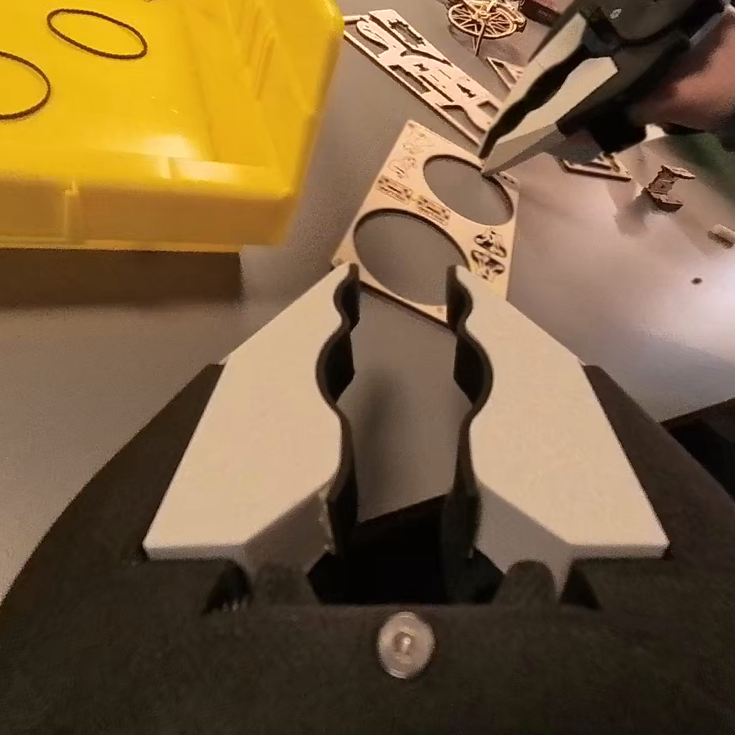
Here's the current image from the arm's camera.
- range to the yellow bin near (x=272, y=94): 0.164 m
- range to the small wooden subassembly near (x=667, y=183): 0.405 m
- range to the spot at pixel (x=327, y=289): 0.119 m
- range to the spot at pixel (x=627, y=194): 0.390 m
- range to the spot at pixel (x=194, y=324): 0.182 m
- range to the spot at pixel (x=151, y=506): 0.074 m
